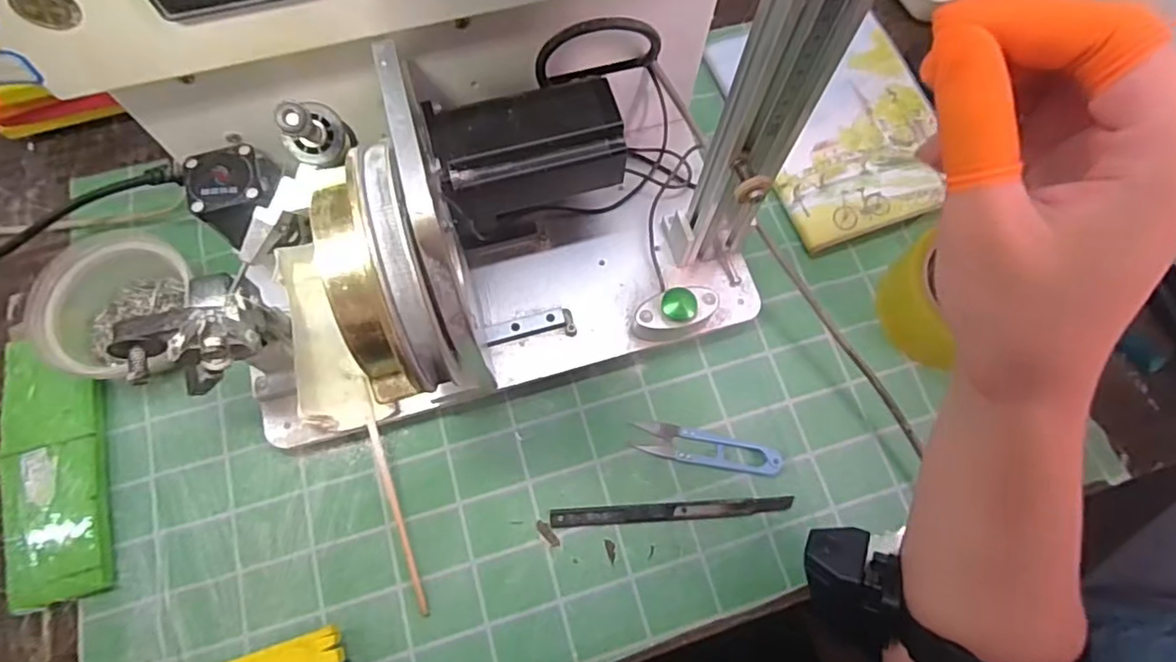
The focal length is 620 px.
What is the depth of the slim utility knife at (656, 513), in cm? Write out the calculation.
Opposite edges: (549, 519), (793, 503)
Physical size across the view: about 16.4 cm
Apparent size = sqrt((793 - 549)^2 + (519 - 503)^2) = 245 px
Depth = focal length * physical size / apparent size = 620 * 16.4 / 245 = 41.5 cm
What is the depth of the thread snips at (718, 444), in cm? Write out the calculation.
Opposite edges: (634, 425), (782, 458)
Physical size across the view: about 10.4 cm
Apparent size = sqrt((782 - 634)^2 + (458 - 425)^2) = 152 px
Depth = focal length * physical size / apparent size = 620 * 10.4 / 152 = 42.4 cm
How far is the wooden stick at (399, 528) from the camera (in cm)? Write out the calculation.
Opposite edges: (368, 418), (427, 616)
Physical size across the view: about 13.3 cm
Apparent size = sqrt((427 - 368)^2 + (616 - 418)^2) = 207 px
Depth = focal length * physical size / apparent size = 620 * 13.3 / 207 = 39.8 cm
